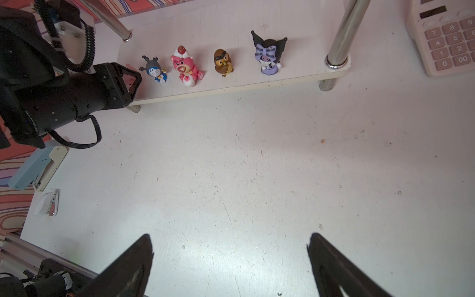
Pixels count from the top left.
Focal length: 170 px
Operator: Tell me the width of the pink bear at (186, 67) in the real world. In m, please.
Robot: 0.033 metres
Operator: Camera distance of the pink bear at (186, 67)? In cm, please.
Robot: 30.5 centimetres
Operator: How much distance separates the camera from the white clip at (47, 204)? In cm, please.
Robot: 45.1 centimetres
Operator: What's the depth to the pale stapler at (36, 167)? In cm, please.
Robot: 46.8 centimetres
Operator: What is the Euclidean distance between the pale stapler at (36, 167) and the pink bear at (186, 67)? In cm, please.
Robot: 52.8 centimetres
